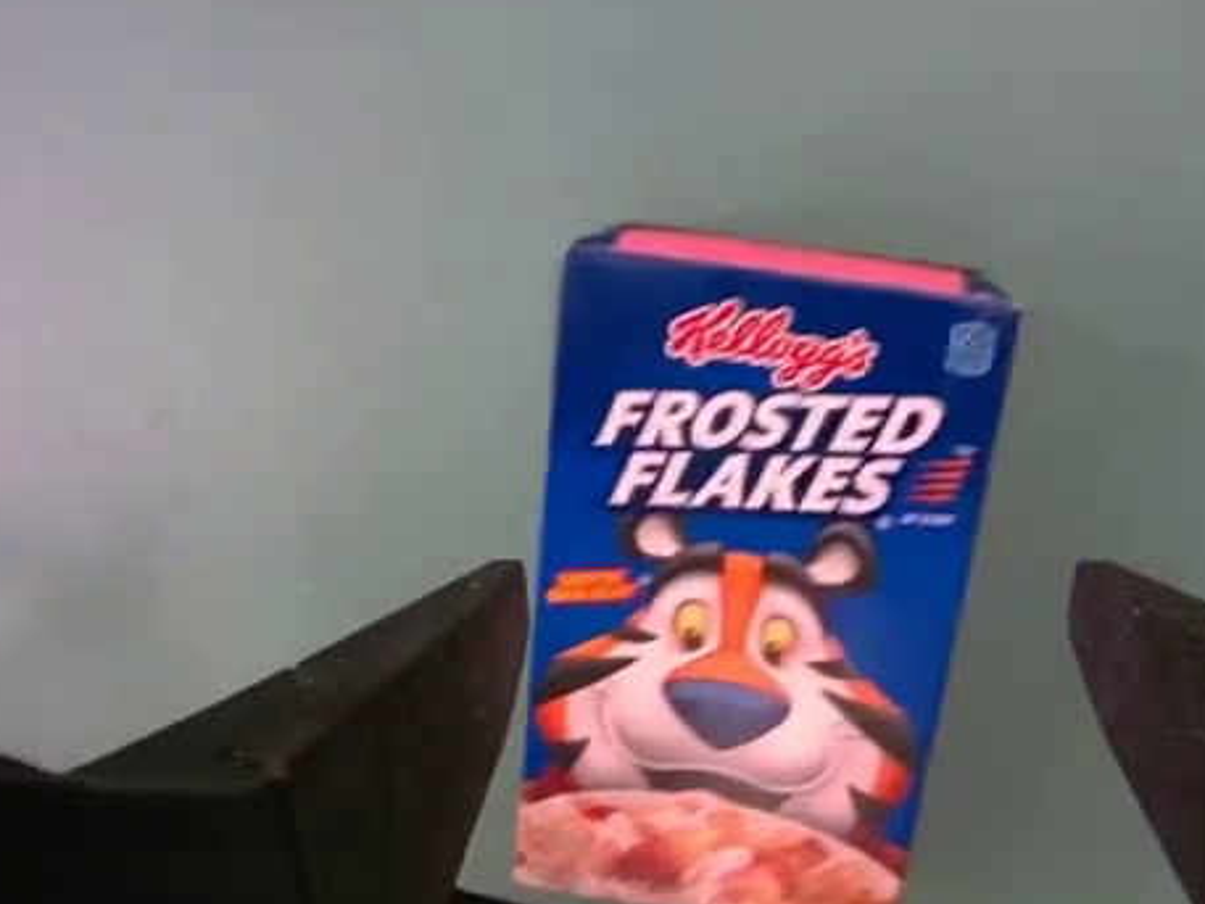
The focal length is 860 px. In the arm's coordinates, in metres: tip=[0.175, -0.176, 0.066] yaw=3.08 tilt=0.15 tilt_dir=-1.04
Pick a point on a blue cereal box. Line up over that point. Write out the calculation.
Blue cereal box: at (779, 375)
Going straight down, the gripper lands at: (803, 535)
Error right in the image ~ -0.004 m
Error up in the image ~ 0.025 m
Image right, in the arm's axes = (cos(yaw), sin(yaw)) = (cos(3.08), sin(3.08)) = (-0.998, 0.062)
Image up, in the arm's axes = (-sin(yaw), cos(yaw)) = (-0.062, -0.998)
Move = error right * image right + error up * image up = -0.004 * (-0.998, 0.062) + 0.025 * (-0.062, -0.998) = (0.002, -0.025) m
Target = tip + move = (0.175, -0.176) + (0.002, -0.025) = (0.177, -0.201) m
Length of the move = sqrt(0.002**2 + (-0.025)**2) = 0.025 m
Lined up before the move (within 0.02 m)? 0.025 >= 0.02, so no
